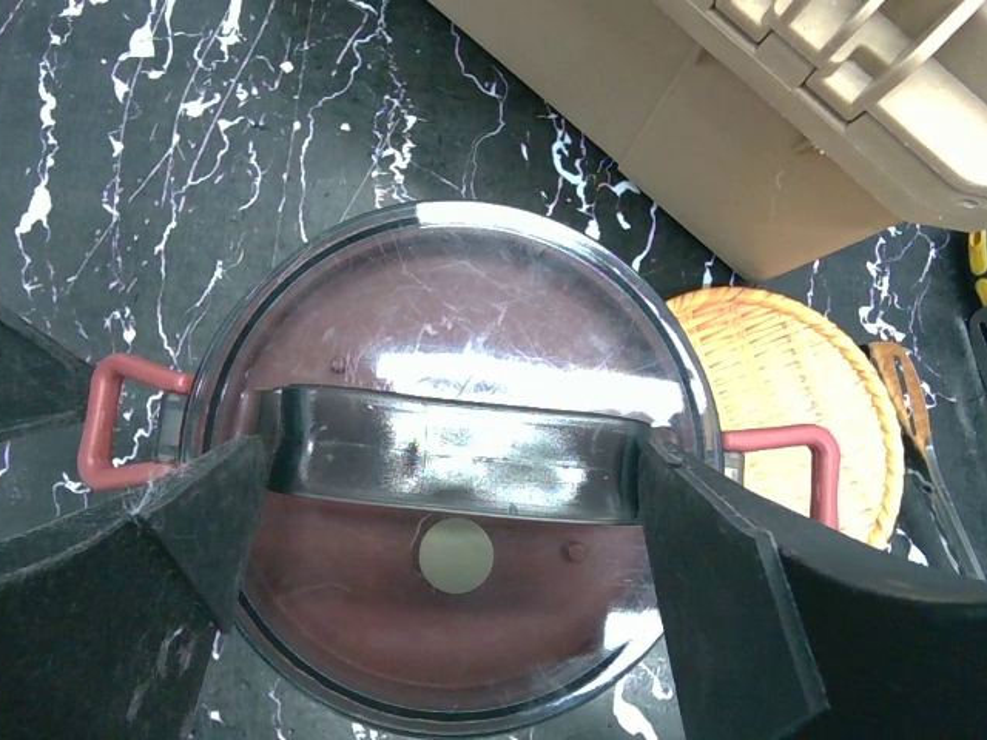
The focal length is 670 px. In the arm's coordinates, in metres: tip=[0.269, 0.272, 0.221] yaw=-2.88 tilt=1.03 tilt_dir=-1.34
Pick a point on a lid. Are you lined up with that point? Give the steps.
Lid: at (457, 623)
Spot straight below the gripper: (448, 456)
Gap right in the picture ≈ 0.003 m
Gap up in the picture ≈ -0.044 m
Picture right, in the arm's axes = (cos(yaw), sin(yaw)) = (cos(-2.88), sin(-2.88)) = (-0.966, -0.259)
Picture up, in the arm's axes = (-sin(yaw), cos(yaw)) = (0.259, -0.966)
Move = gap right * picture right + gap up * picture up = 0.003 * (-0.966, -0.259) + (-0.044) * (0.259, -0.966) = (-0.014, 0.042) m
Goal = tip + move = (0.269, 0.272) + (-0.014, 0.042) = (0.255, 0.314) m
Length of the move = sqrt((-0.014)^2 + 0.042^2) = 0.044 m
Lined up (within 0.02 m)? 0.044 >= 0.02, so no
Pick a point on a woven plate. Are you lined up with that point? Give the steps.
Woven plate: at (788, 370)
Spot straight below the gripper: (448, 456)
Gap right in the picture ≈ 0.192 m
Gap up in the picture ≈ 0.054 m
Picture right, in the arm's axes = (cos(yaw), sin(yaw)) = (cos(-2.88), sin(-2.88)) = (-0.966, -0.259)
Picture up, in the arm's axes = (-sin(yaw), cos(yaw)) = (0.259, -0.966)
Move = gap right * picture right + gap up * picture up = 0.192 * (-0.966, -0.259) + 0.054 * (0.259, -0.966) = (-0.171, -0.102) m
Goal = tip + move = (0.269, 0.272) + (-0.171, -0.102) = (0.098, 0.170) m
Length of the move = sqrt((-0.171)^2 + (-0.102)^2) = 0.199 m
Lined up (within 0.02 m)? 0.199 >= 0.02, so no
